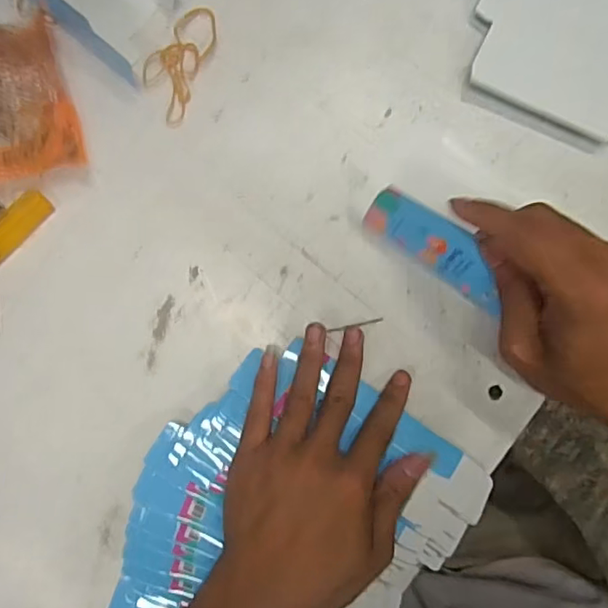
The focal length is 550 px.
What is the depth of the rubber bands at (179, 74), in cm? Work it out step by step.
Edges: (215, 15), (166, 123)
Actual span ≈ 8.5 cm
Span in pixels = √((215 − 166)² + (123 − 15)²) = 119 px
Depth = focal length × actual span ÷ span in pixels = 550 × 8.5 ÷ 119 = 39.3 cm
